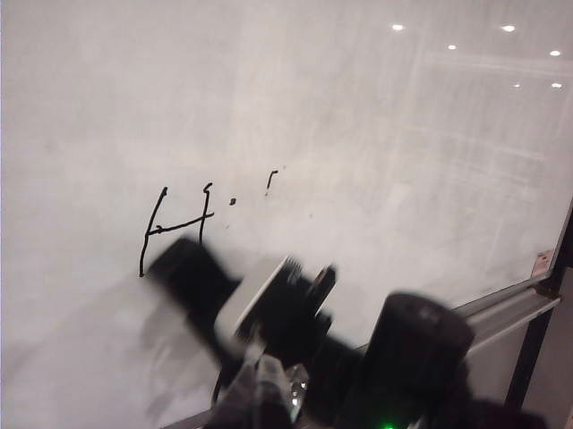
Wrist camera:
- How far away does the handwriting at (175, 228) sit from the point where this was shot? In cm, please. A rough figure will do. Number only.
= 36
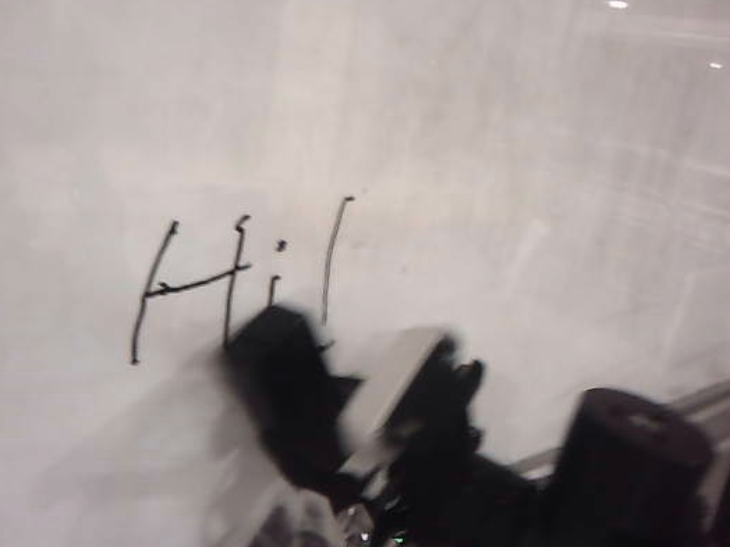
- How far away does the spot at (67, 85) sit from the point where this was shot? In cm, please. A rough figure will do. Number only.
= 27
